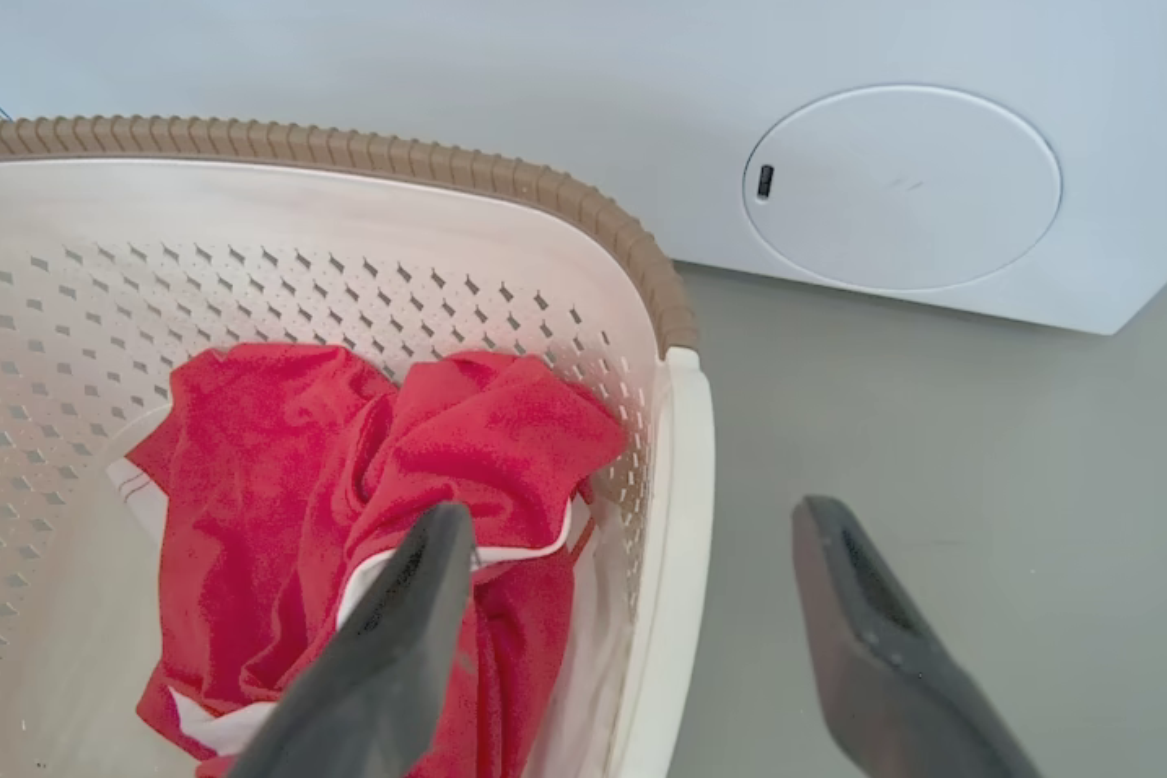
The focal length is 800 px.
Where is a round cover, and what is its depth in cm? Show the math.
Pixel: (899, 191)
Edge pixels: (744, 187), (1062, 187)
Size in the image = 1062 - 744 = 318 px
Actual size: about 9.7 cm
Depth = focal length * actual size / size in the image = 800 * 9.7 / 318 = 24.4 cm
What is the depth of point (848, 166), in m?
0.251
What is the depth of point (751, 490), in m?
0.346
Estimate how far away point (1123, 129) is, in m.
0.211
